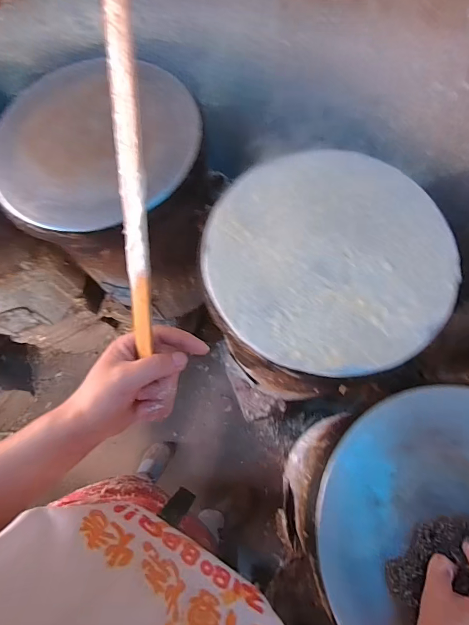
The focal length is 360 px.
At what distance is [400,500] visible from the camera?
457 millimetres

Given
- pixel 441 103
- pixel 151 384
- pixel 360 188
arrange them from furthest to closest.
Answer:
pixel 441 103, pixel 360 188, pixel 151 384

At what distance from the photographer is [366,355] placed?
50.5cm

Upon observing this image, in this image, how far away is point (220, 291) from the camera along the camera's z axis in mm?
537

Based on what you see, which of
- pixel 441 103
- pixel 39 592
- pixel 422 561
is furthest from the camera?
pixel 441 103

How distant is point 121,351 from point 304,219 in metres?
0.374

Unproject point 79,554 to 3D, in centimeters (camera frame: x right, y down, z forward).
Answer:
(-10.4, 16.1, 23.9)

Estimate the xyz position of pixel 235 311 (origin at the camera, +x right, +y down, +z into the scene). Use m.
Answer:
(0.001, -0.002, 0.528)

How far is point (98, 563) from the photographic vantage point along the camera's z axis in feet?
0.792

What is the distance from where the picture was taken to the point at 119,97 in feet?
0.721

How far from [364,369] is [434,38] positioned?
617mm

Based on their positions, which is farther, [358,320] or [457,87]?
[457,87]

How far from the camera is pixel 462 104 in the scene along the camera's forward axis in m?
0.738

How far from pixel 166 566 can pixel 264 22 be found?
2.894 ft

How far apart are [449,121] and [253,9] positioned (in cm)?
46.0

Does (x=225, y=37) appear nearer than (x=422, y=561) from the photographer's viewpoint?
No

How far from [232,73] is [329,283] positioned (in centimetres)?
56.6

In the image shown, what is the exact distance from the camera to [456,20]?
623mm

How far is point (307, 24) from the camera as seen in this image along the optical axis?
2.279 feet

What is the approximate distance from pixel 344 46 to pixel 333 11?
2.46 inches

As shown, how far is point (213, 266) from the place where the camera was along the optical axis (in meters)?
0.548

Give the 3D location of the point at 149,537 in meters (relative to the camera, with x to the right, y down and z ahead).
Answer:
(-0.069, 0.183, 0.292)

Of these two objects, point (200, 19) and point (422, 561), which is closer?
point (422, 561)
